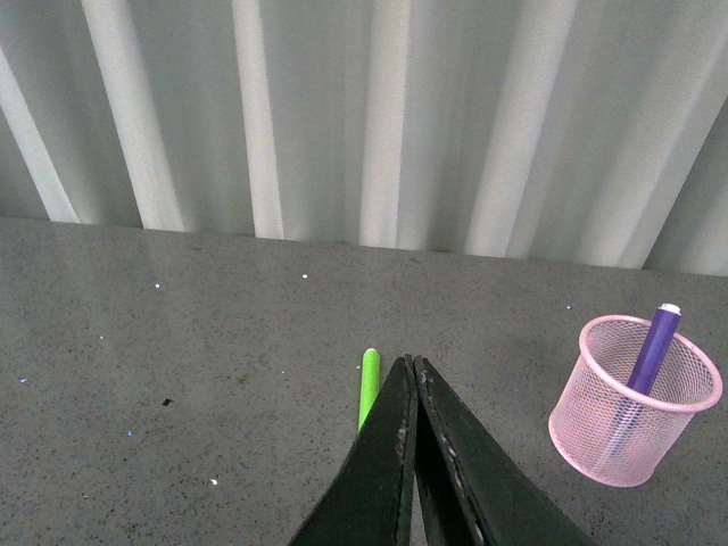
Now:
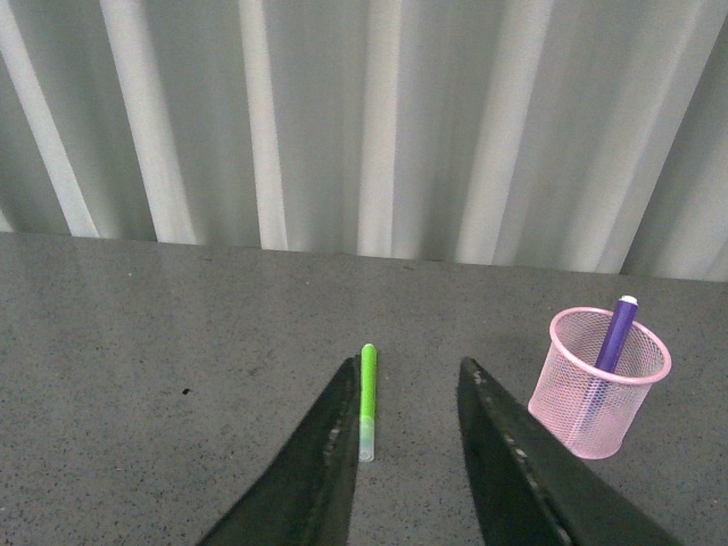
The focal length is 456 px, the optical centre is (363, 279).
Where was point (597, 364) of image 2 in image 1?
[631, 382]
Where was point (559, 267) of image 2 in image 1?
[578, 261]
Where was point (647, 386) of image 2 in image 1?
[692, 413]
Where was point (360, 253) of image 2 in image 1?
[362, 243]
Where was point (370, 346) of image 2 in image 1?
[372, 351]
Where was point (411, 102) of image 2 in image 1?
[421, 77]
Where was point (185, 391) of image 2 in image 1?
[166, 402]
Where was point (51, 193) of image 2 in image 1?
[27, 175]
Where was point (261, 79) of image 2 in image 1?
[253, 48]
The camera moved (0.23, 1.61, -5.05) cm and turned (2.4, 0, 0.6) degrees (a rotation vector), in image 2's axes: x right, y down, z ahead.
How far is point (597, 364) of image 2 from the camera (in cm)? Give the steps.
In image 1: (631, 382)
Lens distortion: small
Corrected for the turn = (631, 382) rotated by (-2.4, 0, -0.6) degrees = (635, 399)
Disparity in x = 635 - 597 = 38 px
Pixels from centre = 635 - 363 = 272 px
Depth = (focal length · move right - pixels from centre · move ahead) / disparity = (456 · 0.23 - 272 · (-5.05)) / 38 = (104.88 - (-1373.6)) / 38 = 1478.48 / 38 = 38.9 cm
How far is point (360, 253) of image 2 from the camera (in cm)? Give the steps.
In image 1: (362, 243)
Lens distortion: small
Corrected for the turn = (362, 243) rotated by (-2.4, 0, -0.6) degrees = (362, 262)
Disparity in y = 262 - 253 = 9 px, too small to triangulate
Estimated depth ≈ 68.9 cm
